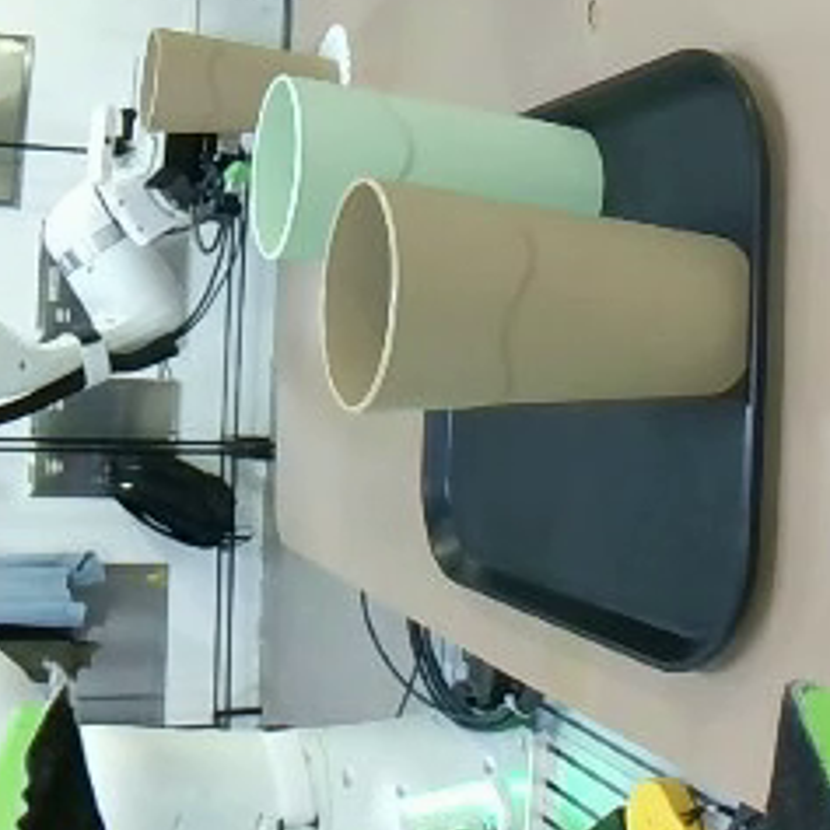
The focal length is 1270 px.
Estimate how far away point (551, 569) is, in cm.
65.3
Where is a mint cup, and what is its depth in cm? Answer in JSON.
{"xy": [323, 141], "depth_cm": 54.5}
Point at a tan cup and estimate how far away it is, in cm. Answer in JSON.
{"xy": [457, 299], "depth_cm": 43.1}
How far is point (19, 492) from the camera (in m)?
4.11
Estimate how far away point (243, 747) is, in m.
0.97
